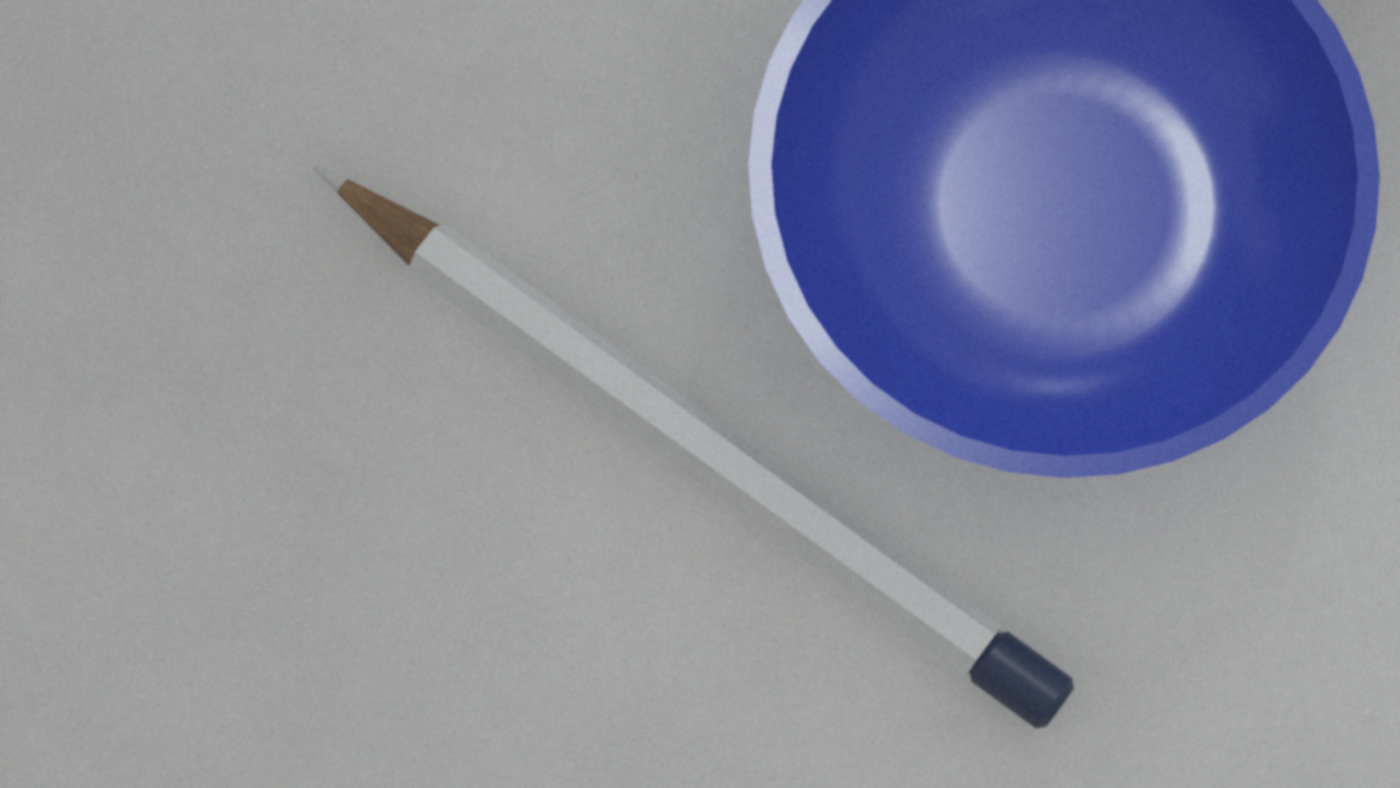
(1) What is the distance between the camera and the bowl at (x=1065, y=216)? In centimetres, please. Tell me briefly.
Solution: The estimated depth of the bowl at (x=1065, y=216) from the camera is 60.4 cm.
(2) How far is the spot at pixel (x=519, y=497) from where the picture was taken? In centimetres, please. Tell me briefly.
Solution: The z-distance from the camera to the spot at pixel (x=519, y=497) is 59.9 cm.
(3) How long would a straight line from the spot at pixel (x=703, y=270) to the bowl at (x=1065, y=216) be? In centimetres, please. Tell me briefly.
Solution: distance from the spot at pixel (x=703, y=270) to the bowl at (x=1065, y=216) is roughly 5.1 cm
(4) How far does the spot at pixel (x=703, y=270) lie from the point of view of this shot? In centimetres, please. Tell me briefly.
Solution: The spot at pixel (x=703, y=270) appears at a camera distance of 60.7 cm.
(5) What distance is the spot at pixel (x=974, y=744) from the camera at? In centimetres, please. Tell me briefly.
Solution: The distance from the camera to the spot at pixel (x=974, y=744) is 59.1 cm.
(6) how about the spot at pixel (x=1170, y=2), is it farther than 80 cm from the camera
(Y/N)
Solution: N
(7) Camera distance of the spot at pixel (x=1069, y=540)? In centimetres, please. Tell me briefly.
Solution: The z-distance from the camera to the spot at pixel (x=1069, y=540) is 59.8 cm.
(8) Find the depth of the spot at pixel (x=801, y=284). In centimetres, please. Tell me briefly.
Solution: Looking through the camera, the spot at pixel (x=801, y=284) is about 58.6 cm away.
